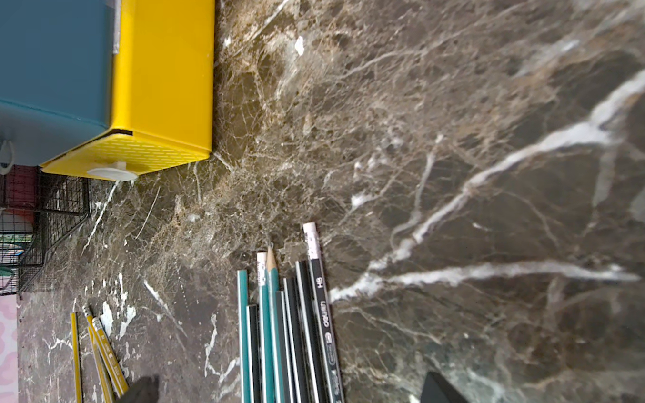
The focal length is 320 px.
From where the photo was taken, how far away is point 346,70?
184mm

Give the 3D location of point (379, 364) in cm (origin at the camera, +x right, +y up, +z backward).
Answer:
(2.7, -7.5, -16.0)

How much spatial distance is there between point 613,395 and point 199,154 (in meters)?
0.239

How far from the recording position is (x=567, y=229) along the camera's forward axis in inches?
5.02

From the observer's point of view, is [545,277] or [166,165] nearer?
[545,277]

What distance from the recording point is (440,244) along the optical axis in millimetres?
150

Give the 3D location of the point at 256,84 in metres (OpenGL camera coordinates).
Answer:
(-0.048, 0.077, -0.224)

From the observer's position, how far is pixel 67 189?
0.439 meters

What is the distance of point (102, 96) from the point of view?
0.174 m

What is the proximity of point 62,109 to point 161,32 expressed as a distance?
83mm

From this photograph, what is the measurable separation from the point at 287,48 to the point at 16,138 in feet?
0.620

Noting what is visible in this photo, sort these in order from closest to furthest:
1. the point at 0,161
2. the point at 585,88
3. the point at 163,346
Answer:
the point at 585,88, the point at 0,161, the point at 163,346

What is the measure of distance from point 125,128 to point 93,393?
0.346 meters

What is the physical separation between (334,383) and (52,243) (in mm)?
543

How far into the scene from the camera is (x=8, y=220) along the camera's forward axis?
1.527 ft

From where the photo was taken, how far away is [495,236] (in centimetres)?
13.9

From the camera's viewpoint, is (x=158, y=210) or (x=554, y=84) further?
(x=158, y=210)

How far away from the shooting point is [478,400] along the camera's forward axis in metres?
0.137

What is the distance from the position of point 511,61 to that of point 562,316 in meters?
0.093

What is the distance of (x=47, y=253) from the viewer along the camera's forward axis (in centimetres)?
47.4

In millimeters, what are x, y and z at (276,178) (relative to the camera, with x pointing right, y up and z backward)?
(-31, 14, -207)

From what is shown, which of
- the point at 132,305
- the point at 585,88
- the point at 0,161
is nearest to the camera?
the point at 585,88
